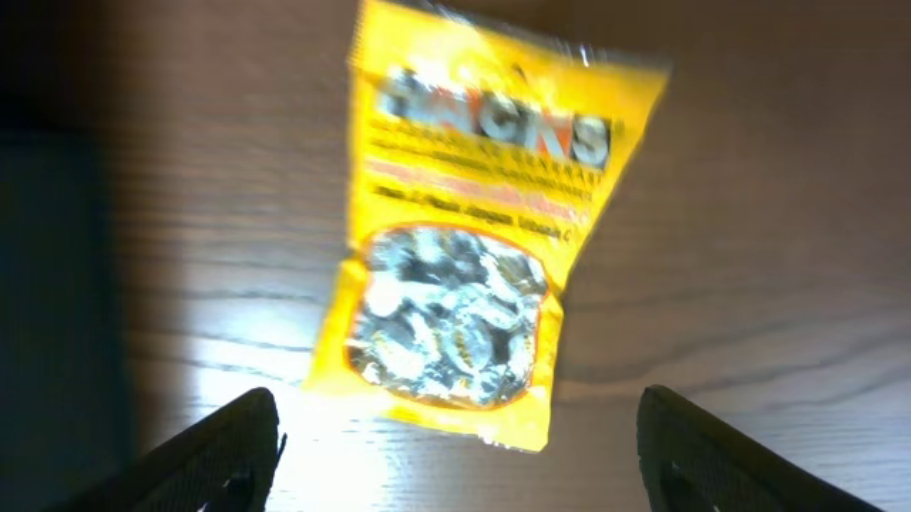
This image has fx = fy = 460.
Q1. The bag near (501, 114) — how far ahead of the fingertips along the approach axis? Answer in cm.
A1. That'd be 10.2 cm.

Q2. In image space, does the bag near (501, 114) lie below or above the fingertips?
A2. In the photo, the bag near (501, 114) is above the fingertips.

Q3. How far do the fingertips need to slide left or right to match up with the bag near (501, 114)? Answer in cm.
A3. 1.8 cm to the right, more or less.

